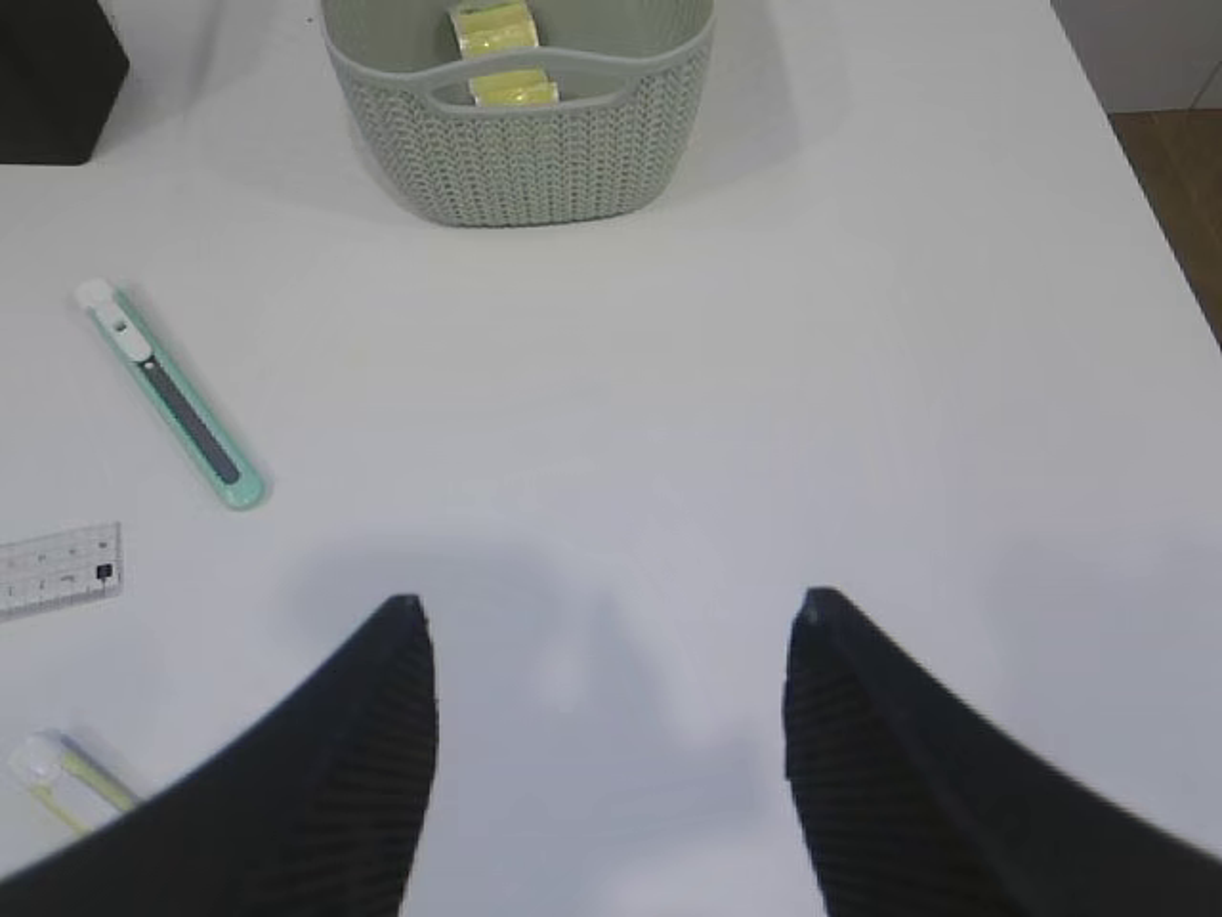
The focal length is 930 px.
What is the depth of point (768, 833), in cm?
28.9
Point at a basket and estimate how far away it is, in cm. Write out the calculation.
Location: (596, 153)
Edges: (354, 113), (694, 113)
Apparent size = 694 - 354 = 340 px
Physical size ≈ 13.2 cm
Depth = focal length * physical size / apparent size = 930 * 13.2 / 340 = 36.1 cm
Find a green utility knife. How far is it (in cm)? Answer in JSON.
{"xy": [155, 371], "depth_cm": 36.6}
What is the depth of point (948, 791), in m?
0.074
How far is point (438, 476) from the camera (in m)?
0.353
